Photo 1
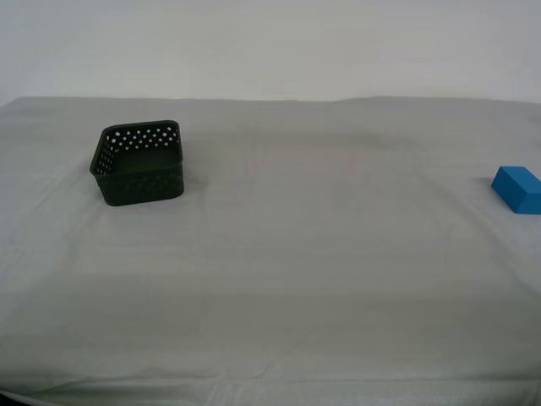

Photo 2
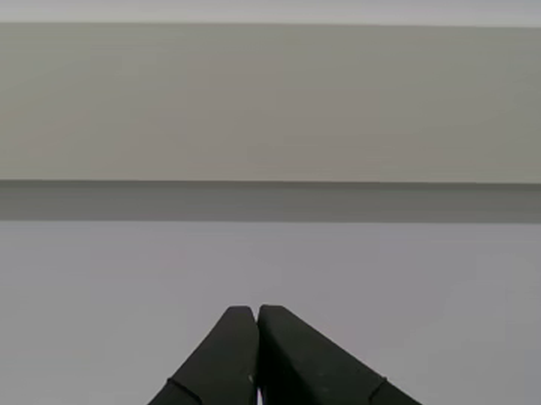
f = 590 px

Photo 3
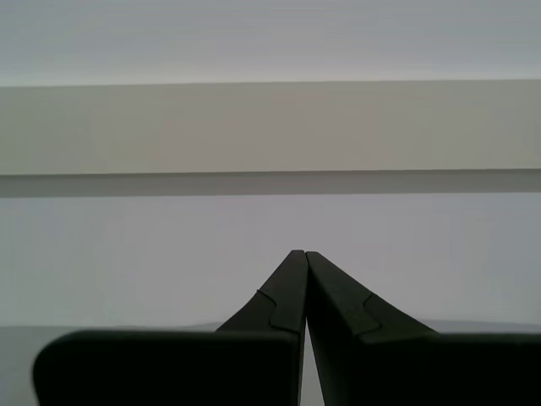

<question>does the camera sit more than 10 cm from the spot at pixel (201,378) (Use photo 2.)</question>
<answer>no</answer>
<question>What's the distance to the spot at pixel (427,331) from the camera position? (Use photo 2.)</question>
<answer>50.7 cm</answer>
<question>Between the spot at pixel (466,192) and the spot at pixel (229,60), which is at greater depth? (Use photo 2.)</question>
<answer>the spot at pixel (466,192)</answer>
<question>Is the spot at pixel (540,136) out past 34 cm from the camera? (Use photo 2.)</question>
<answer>yes</answer>
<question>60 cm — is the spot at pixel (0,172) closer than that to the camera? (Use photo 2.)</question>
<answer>yes</answer>
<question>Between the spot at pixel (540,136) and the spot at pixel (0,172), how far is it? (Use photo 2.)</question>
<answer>38.8 cm</answer>
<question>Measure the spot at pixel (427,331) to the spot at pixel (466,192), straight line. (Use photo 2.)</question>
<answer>12.0 cm</answer>
